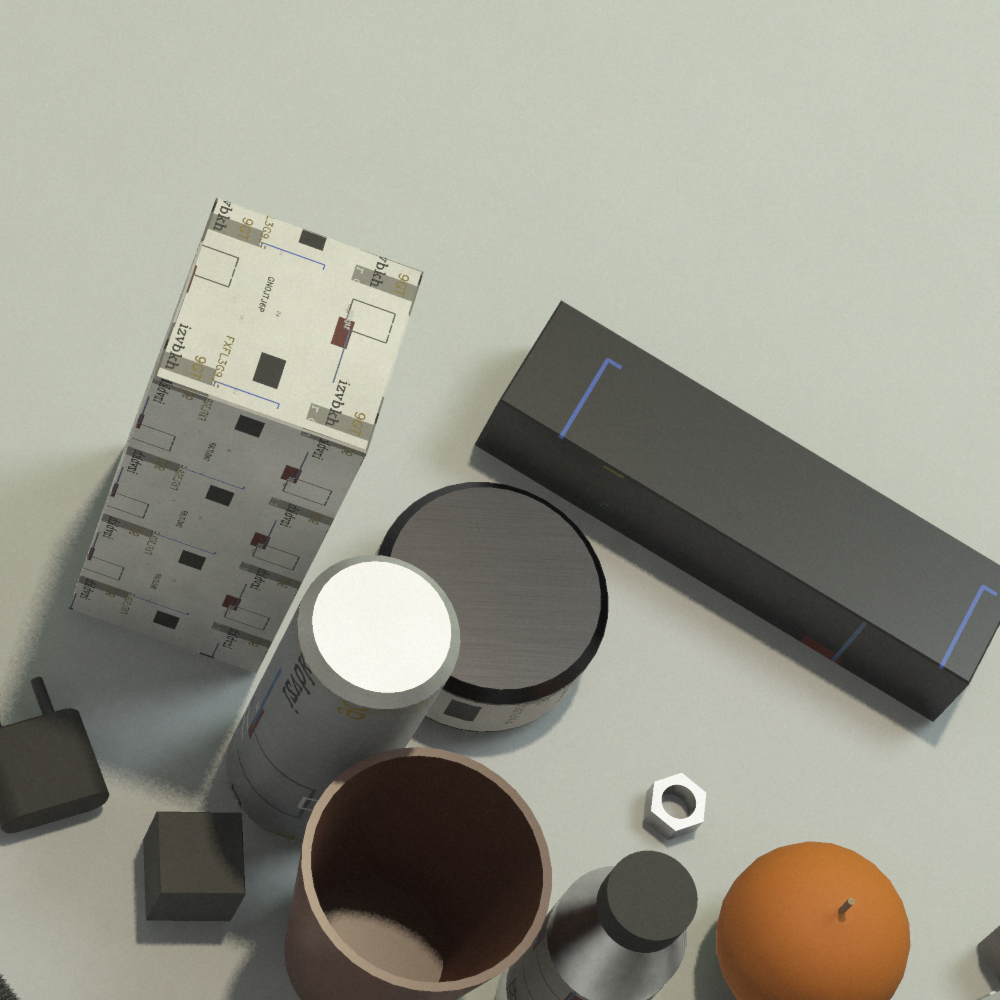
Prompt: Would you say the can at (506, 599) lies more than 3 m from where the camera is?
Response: no

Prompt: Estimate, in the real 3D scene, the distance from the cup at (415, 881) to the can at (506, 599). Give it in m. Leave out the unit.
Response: 0.10

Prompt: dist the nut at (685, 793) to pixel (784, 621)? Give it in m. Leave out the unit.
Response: 0.08

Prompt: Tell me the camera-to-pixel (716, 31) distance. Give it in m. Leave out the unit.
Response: 1.49

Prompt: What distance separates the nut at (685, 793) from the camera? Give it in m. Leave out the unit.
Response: 1.34

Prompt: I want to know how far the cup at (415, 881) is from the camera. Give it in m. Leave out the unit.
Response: 1.30

